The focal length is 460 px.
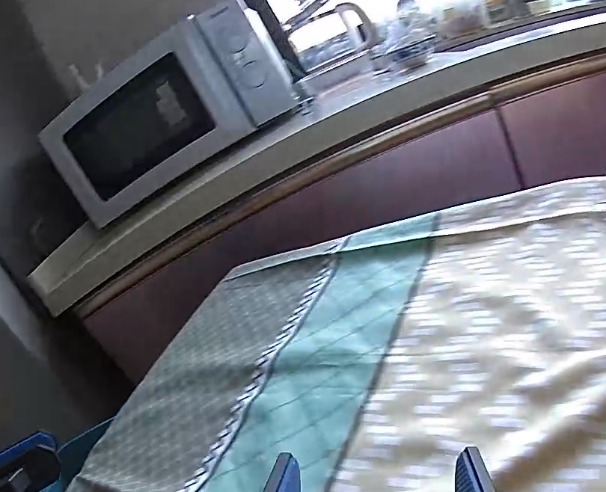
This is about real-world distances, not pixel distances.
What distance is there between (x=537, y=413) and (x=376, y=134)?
0.49m

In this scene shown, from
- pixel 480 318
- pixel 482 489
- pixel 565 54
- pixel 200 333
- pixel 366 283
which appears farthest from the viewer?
pixel 565 54

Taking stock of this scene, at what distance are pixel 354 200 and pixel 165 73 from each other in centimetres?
41.5

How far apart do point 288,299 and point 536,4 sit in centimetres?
104.8

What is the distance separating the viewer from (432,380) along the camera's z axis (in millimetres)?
219

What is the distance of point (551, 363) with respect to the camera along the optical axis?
187 mm

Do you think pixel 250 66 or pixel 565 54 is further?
pixel 250 66

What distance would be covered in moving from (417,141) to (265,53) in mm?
336

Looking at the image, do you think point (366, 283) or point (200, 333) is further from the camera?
point (200, 333)

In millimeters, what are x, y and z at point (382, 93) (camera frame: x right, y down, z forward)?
(98, -206, 584)

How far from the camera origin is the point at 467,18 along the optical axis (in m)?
0.96

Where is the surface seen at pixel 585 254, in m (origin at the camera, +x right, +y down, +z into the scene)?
(0.167, -0.002, 0.238)

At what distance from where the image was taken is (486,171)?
618 millimetres

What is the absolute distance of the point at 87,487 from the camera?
293 millimetres

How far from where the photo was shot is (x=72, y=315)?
74.9cm

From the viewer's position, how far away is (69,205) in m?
0.89

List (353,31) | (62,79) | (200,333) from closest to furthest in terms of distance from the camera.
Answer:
(200,333) → (353,31) → (62,79)

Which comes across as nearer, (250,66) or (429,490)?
(429,490)

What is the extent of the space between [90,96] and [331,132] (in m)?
0.48

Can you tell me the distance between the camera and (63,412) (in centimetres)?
66.7

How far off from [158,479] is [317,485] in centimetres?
12.7

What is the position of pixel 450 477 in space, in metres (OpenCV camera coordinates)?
(0.059, 0.093, 0.162)

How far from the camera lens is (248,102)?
0.79 meters
